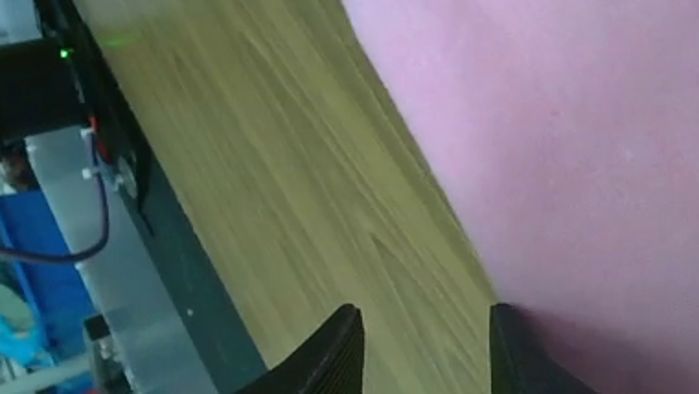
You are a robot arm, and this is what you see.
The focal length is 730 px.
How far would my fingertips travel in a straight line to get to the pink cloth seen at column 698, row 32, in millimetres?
76

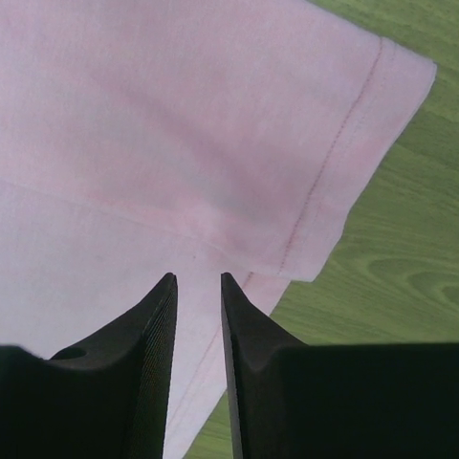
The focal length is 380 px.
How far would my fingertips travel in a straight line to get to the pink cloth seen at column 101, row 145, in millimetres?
74

